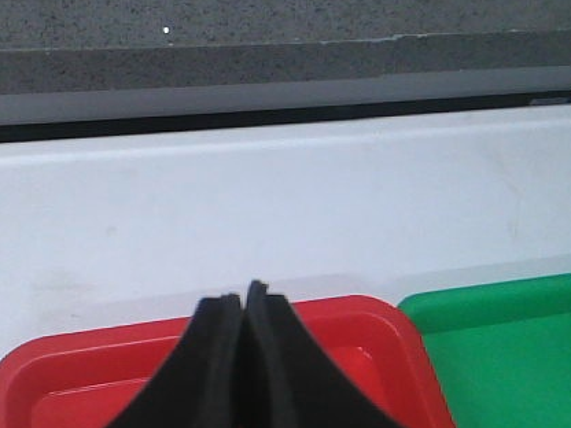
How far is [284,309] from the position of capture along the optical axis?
11.6 cm

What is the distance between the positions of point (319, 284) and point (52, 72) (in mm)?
236

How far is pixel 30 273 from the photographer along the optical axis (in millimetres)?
447

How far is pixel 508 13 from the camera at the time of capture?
1.742ft

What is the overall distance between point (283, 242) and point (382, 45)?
162mm

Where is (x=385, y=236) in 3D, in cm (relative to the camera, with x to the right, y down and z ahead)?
(7.5, 1.7, 51.6)

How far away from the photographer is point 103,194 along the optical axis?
494mm

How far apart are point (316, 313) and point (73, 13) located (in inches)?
10.37

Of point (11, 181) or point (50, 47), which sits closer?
point (50, 47)

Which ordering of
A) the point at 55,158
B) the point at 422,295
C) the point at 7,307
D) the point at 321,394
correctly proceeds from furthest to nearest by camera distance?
the point at 55,158, the point at 422,295, the point at 7,307, the point at 321,394

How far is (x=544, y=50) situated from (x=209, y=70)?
0.27 metres

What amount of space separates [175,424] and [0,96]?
0.45m

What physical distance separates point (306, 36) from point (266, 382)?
0.42 metres

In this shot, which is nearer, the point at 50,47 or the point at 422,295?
the point at 50,47

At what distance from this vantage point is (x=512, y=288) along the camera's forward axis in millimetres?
476

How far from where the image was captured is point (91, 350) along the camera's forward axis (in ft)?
1.29

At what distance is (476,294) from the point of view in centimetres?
47.0

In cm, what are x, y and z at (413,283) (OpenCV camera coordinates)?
(9.2, 5.0, 49.6)

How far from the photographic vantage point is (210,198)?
1.671 feet

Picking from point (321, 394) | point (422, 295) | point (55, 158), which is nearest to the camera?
point (321, 394)

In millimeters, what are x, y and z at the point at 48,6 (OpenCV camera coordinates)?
(-164, -144, 454)

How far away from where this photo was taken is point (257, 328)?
0.11 metres

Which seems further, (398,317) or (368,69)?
(368,69)
